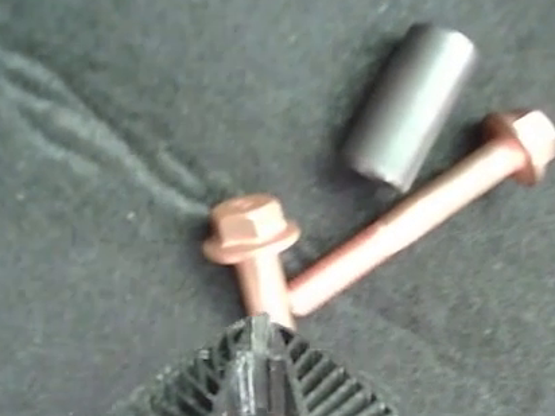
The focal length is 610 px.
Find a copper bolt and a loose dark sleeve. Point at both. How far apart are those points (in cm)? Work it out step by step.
Copper bolt: pixel (253, 234), depth ≈ 12.8 cm
Loose dark sleeve: pixel (411, 107), depth ≈ 13.3 cm
Offset in the image plane ≈ 4.4 cm
Depth offset = 13.3 − 12.8 = 0.5 cm
Total distance = √(offset in the image plane² + depth offset²) = √(4.4² + 0.5²) = 4.4 cm
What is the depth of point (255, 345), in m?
0.118
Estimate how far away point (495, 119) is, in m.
0.146
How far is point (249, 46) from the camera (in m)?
0.133
